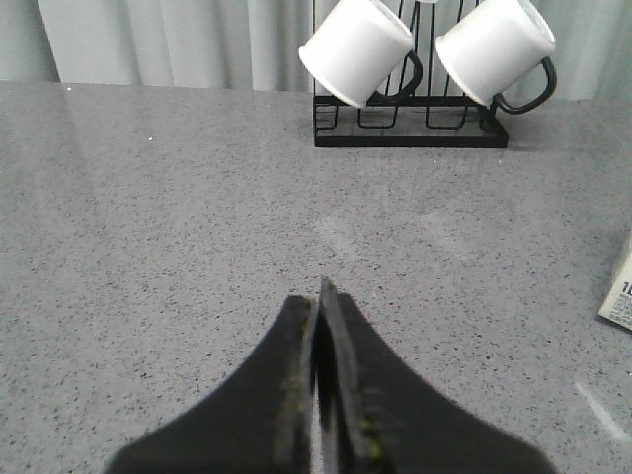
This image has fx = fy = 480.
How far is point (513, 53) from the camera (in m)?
0.474
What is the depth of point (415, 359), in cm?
31.7
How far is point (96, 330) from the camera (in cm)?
33.7
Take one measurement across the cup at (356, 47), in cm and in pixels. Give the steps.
True size ≈ 12.3 cm
Endpoints: (324, 20), (411, 93)
Size in pixels = √((411 − 324)² + (93 − 20)²) = 114 px
